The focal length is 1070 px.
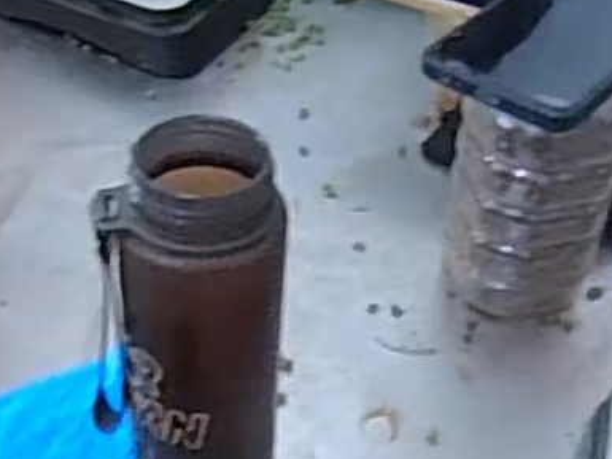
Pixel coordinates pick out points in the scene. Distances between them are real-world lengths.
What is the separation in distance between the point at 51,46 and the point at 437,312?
36.7 centimetres

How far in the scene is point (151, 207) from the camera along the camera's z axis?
1.217ft

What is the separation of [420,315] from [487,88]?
0.568 ft

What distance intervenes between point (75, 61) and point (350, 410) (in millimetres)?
369

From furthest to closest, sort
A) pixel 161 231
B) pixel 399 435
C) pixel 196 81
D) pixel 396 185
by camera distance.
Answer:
pixel 196 81 → pixel 396 185 → pixel 399 435 → pixel 161 231

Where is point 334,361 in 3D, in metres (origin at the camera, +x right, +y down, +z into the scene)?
(0.015, 0.070, 0.565)

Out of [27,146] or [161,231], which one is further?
[27,146]

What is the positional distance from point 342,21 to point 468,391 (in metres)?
0.381

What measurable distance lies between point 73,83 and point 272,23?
0.170 m

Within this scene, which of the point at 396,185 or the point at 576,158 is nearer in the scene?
the point at 576,158

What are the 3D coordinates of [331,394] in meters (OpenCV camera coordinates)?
(0.013, 0.085, 0.549)

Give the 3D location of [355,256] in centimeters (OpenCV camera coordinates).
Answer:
(2.9, 1.6, 63.5)

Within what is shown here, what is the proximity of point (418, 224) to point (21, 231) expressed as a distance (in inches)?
9.57

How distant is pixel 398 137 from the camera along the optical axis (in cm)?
72.8

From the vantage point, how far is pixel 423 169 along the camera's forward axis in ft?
2.301

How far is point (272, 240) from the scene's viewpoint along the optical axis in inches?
15.38

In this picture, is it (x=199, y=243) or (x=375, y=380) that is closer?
(x=199, y=243)

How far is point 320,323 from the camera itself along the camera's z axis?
585mm

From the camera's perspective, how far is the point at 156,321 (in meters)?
0.391

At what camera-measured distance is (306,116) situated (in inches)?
29.37

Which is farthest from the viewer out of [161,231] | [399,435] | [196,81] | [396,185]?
[196,81]

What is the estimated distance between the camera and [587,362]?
57.7 centimetres

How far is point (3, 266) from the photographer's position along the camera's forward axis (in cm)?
61.9
